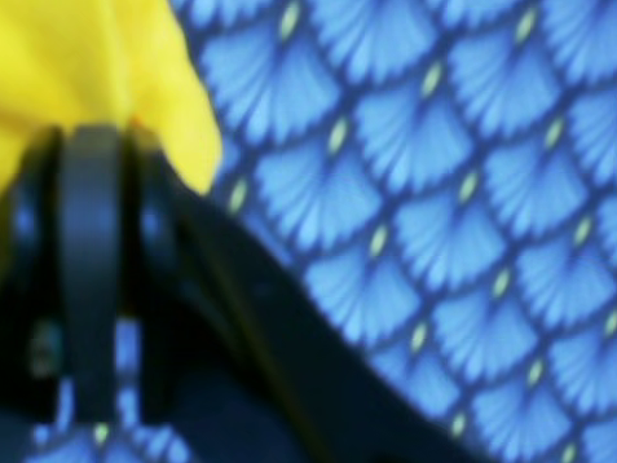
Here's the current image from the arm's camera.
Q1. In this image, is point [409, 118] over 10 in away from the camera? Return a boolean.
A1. False

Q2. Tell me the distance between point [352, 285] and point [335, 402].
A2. 4.4 in.

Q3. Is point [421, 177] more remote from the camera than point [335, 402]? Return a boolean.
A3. True

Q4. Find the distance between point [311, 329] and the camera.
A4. 3.1 in.

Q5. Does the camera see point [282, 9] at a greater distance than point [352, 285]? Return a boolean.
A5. False

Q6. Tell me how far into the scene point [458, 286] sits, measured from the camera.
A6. 7.7 in.

